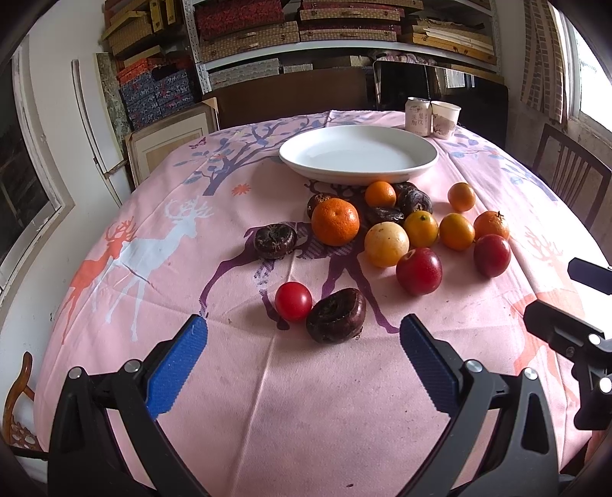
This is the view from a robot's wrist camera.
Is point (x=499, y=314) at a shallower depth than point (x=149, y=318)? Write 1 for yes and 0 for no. 1
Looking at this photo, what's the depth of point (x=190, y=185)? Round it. ~39 cm.
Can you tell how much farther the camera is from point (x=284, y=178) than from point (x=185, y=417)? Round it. ~23 cm.
